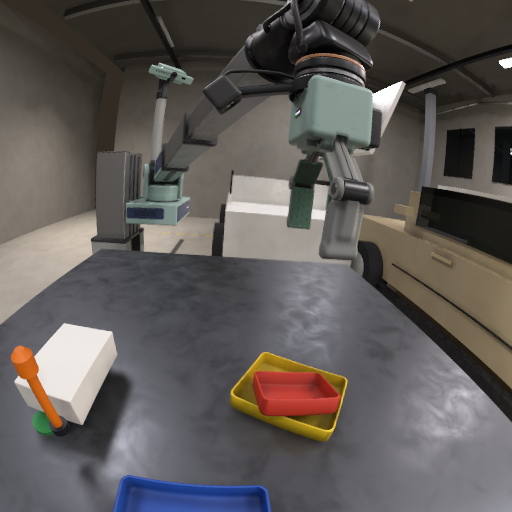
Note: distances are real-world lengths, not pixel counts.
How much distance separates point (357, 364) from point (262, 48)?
0.489 m

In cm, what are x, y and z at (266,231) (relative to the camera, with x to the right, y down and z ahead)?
(10.7, -24.9, 258.8)

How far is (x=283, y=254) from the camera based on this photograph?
2683 mm

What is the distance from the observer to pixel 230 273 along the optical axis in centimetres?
75.9

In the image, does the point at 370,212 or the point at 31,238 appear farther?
the point at 370,212

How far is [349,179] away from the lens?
0.148 metres

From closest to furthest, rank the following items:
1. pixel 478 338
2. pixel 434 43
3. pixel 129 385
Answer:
pixel 129 385 < pixel 478 338 < pixel 434 43

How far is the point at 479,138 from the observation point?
4.183 metres

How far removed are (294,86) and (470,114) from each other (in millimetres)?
7862

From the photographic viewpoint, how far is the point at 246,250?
2631 mm

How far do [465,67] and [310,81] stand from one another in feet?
20.914

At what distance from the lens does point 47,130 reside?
3.965m

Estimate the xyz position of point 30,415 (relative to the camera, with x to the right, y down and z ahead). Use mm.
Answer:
(-297, 210, 193)

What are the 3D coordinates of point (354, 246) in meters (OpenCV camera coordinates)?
(0.067, -0.006, 0.164)

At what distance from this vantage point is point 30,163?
12.069ft

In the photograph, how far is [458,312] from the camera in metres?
1.429

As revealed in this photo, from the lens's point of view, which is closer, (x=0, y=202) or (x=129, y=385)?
(x=129, y=385)

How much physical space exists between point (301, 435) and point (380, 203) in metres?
8.095

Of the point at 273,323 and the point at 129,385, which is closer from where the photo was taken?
the point at 129,385

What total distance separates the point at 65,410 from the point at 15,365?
0.105 meters

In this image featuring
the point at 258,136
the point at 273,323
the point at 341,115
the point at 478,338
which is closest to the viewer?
the point at 341,115

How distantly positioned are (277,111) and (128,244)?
6.434 m

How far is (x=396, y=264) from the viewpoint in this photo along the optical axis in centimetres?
228.7
